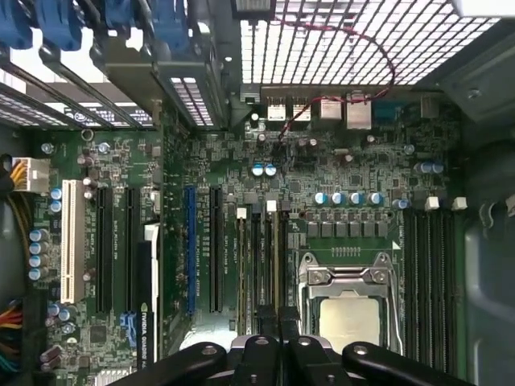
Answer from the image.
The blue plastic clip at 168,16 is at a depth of 11.2 centimetres.
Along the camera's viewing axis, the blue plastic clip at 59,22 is 11.5 centimetres out.
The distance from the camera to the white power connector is 21.4 centimetres.
